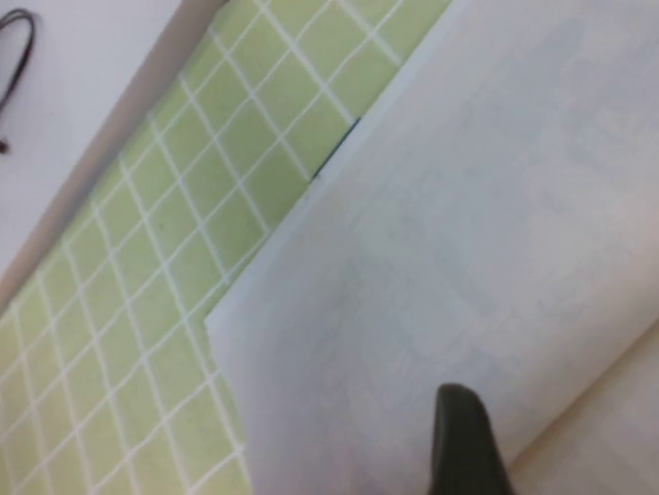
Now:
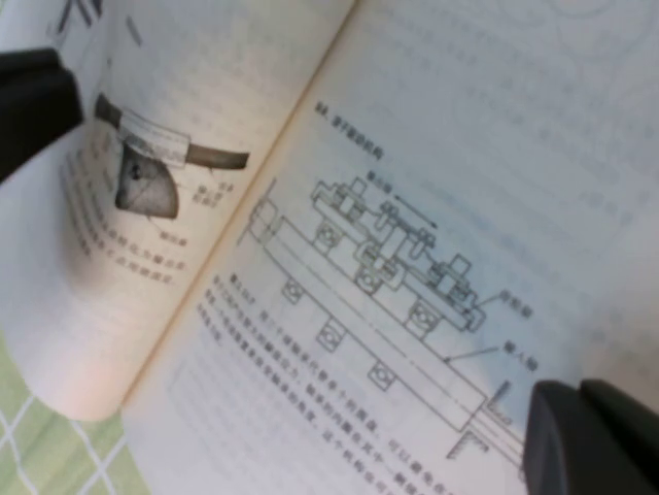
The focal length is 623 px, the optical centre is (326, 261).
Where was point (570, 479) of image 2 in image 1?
on the gripper
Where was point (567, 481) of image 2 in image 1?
on the gripper
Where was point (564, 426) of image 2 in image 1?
on the gripper
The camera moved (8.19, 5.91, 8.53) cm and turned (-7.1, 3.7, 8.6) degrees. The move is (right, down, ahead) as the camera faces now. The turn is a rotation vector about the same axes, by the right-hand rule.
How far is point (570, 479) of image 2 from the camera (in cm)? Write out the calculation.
Same point in image 1: it moves with the camera, so can't triangulate
Depth ≈ 8.5 cm
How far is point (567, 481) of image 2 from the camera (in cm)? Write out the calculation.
Same point in image 1: it moves with the camera, so can't triangulate
Depth ≈ 8.5 cm
